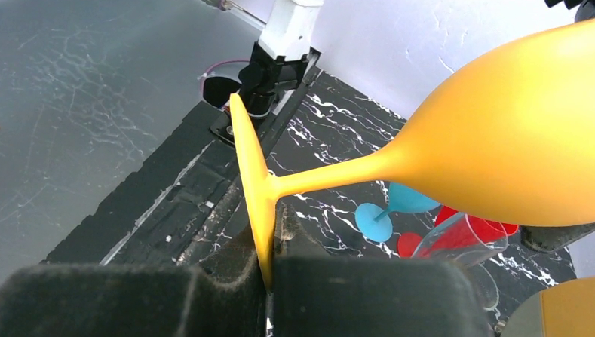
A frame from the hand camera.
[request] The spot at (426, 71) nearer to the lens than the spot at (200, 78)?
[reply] No.
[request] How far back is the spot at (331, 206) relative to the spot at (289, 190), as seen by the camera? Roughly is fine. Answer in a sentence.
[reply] In this image, the spot at (331, 206) is behind the spot at (289, 190) by roughly 425 millimetres.
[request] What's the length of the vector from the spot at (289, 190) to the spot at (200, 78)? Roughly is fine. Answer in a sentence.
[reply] A straight line from the spot at (289, 190) to the spot at (200, 78) would be 539 millimetres long.
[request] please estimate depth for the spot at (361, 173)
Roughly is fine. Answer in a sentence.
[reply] The distance between the camera and the spot at (361, 173) comes out to 125 millimetres.
